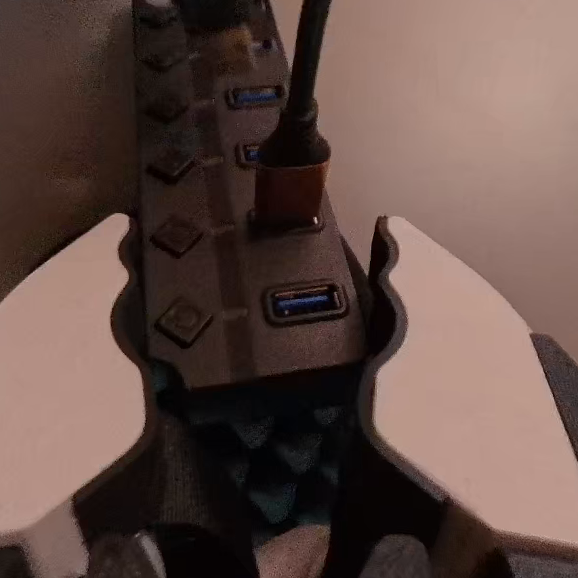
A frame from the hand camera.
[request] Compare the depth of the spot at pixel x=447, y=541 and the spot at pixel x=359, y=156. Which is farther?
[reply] The spot at pixel x=359, y=156 is further away.
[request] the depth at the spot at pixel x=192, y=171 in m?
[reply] It's roughly 0.132 m from the lens.
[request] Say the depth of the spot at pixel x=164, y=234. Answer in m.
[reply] 0.122 m.
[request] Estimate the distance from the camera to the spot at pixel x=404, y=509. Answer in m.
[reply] The depth is 0.072 m.
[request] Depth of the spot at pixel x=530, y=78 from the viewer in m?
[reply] Maybe 0.213 m.
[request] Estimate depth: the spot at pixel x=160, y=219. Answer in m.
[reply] It's 0.126 m away.
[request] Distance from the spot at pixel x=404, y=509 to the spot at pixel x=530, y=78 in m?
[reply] About 0.196 m.
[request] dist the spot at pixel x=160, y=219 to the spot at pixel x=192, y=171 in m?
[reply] I get 0.016 m.
